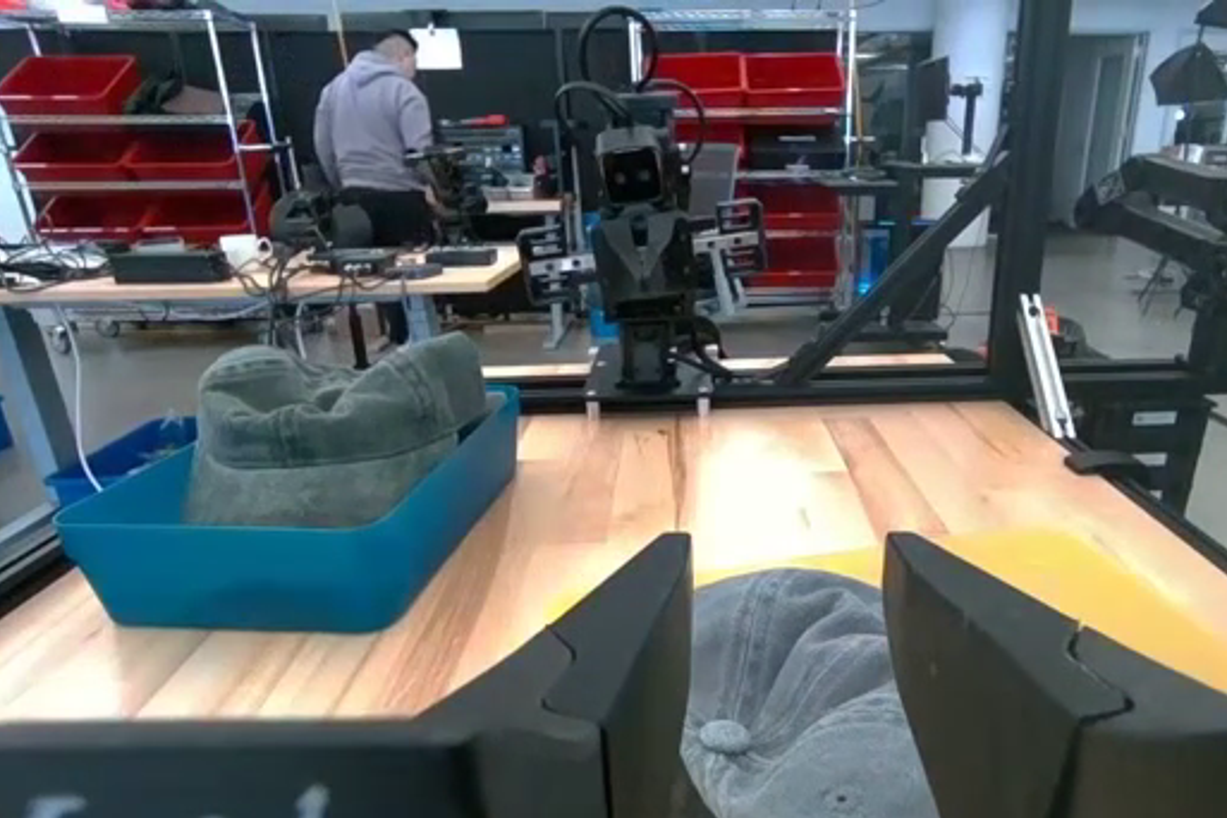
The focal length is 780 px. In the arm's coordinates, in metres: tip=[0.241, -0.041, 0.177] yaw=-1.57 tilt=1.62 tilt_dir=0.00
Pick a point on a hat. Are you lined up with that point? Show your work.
Hat: pixel (324, 438)
Spot straight below the gripper: below the image
Offset right in the image: about -0.250 m
Offset up in the image: about 0.341 m
Image right, in the arm's axes = (cos(yaw), sin(yaw)) = (cos(-1.57), sin(-1.57)) = (0.001, -1.000)
Image up, in the arm's axes = (-sin(yaw), cos(yaw)) = (1.000, 0.001)
Move = offset right * image right + offset up * image up = -0.250 * (0.001, -1.000) + 0.341 * (1.000, 0.001) = (0.341, 0.250) m
New position = tip + move = (0.241, -0.041) + (0.341, 0.250) = (0.582, 0.209) m
Distance to move = sqrt(0.341^2 + 0.250^2) = 0.423 m
Lined up (within 0.02 m)? 0.423 >= 0.02, so no
